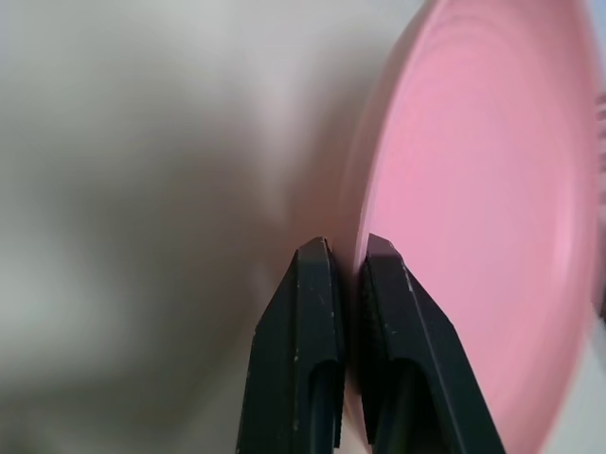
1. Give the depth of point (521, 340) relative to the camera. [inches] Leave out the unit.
7.3
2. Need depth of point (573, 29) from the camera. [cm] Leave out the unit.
15.3
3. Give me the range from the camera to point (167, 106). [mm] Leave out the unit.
108
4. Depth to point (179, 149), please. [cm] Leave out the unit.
10.7
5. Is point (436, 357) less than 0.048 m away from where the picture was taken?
no
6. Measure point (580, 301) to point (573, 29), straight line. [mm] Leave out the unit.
144
